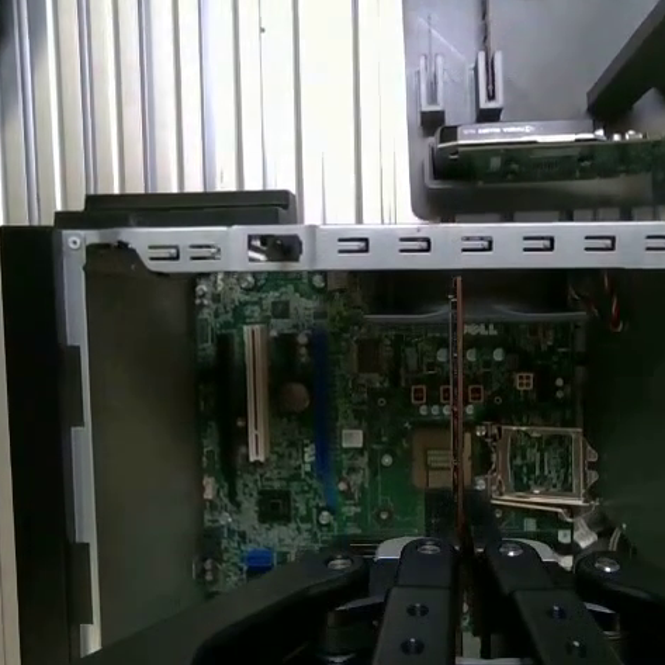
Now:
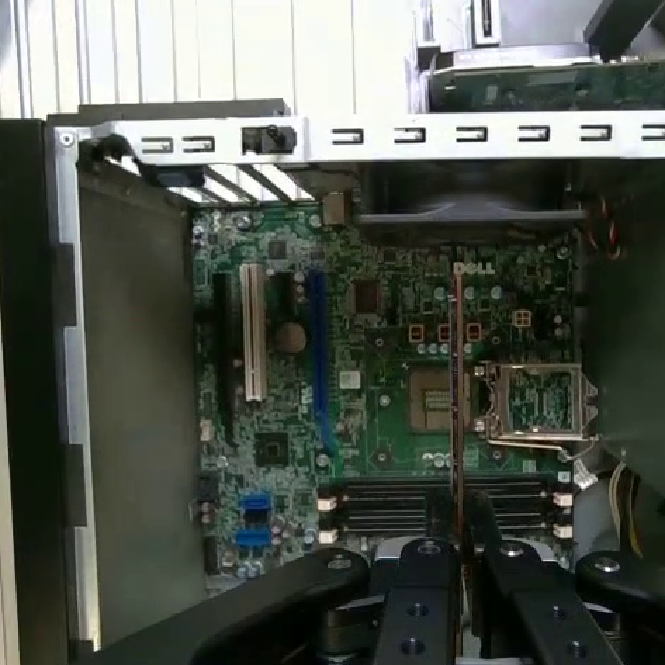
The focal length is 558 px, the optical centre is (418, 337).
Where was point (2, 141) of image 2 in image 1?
[10, 242]
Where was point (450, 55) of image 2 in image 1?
[454, 129]
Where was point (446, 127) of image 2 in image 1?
[451, 237]
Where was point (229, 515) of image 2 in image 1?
[232, 570]
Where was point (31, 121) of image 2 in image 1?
[40, 225]
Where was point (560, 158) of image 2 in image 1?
[563, 267]
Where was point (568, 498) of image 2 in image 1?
[569, 559]
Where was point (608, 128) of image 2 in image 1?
[611, 239]
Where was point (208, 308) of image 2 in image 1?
[211, 367]
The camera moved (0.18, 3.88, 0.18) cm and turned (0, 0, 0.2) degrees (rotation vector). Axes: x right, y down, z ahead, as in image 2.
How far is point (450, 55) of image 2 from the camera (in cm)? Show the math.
Same point in image 1: (454, 129)
Lens distortion: small
Without the rotation = (454, 129) rotated by (0, 0, -0.2) degrees = (453, 129)
Shift in y = 129 - 55 = 74 px
Pixels from centre = 129 - 337 = -208 px
Depth = (focal length × move down - pixels from centre × move ahead) / shift = (558 × 3.88 - (-208) × 0.18) / 74 = (2165.04 - (-37.44)) / 74 = 2202.48 / 74 = 29.8 cm
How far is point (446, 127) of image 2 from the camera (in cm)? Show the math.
Same point in image 1: (451, 237)
Lens distortion: small
Without the rotation = (451, 237) rotated by (0, 0, -0.2) degrees = (451, 237)
Shift in y = 237 - 127 = 110 px
Pixels from centre = 237 - 337 = -100 px
Depth = (focal length × move down - pixels from centre × move ahead) / shift = (558 × 3.88 - (-100) × 0.18) / 110 = (2165.04 - (-18)) / 110 = 2183.04 / 110 = 19.8 cm
